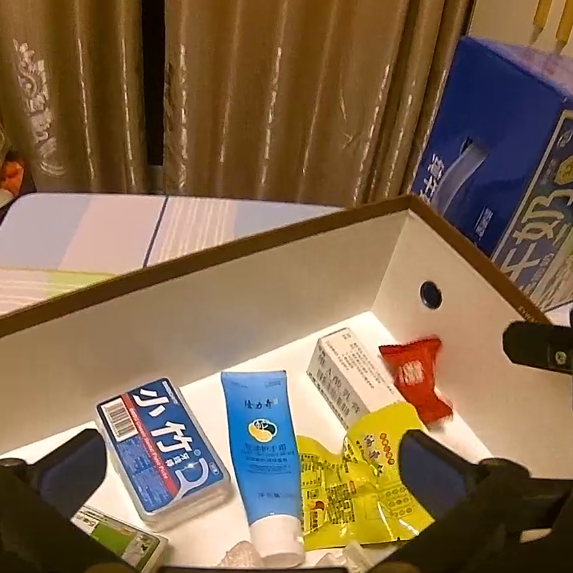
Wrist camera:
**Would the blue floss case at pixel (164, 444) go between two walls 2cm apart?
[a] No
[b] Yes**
[a] No

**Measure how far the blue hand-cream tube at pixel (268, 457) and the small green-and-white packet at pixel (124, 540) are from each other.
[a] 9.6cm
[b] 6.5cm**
[a] 9.6cm

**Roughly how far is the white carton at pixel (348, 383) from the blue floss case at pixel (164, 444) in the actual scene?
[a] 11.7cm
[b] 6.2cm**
[a] 11.7cm

